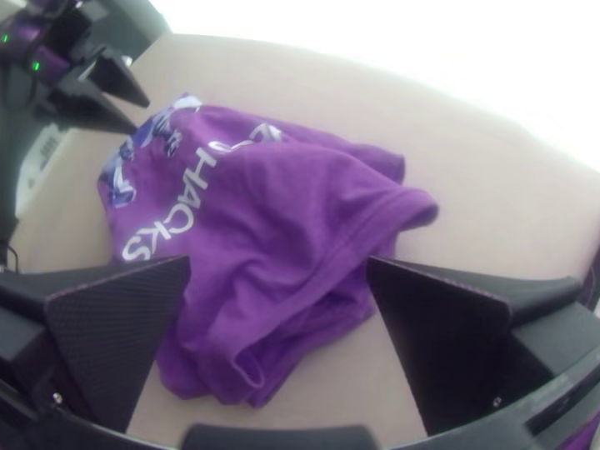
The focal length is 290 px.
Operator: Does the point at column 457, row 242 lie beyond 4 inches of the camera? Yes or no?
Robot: Yes.
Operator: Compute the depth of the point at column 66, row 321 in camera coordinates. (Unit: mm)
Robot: 41 millimeters, roughly.
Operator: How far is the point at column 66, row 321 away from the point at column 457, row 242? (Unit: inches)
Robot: Roughly 8.7 inches in a straight line.
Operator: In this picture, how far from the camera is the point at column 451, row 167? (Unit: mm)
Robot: Depth: 209 millimeters.
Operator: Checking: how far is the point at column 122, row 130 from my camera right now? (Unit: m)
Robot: Its depth is about 0.226 meters.
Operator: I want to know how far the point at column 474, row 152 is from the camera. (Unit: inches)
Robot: It's 8.1 inches away.
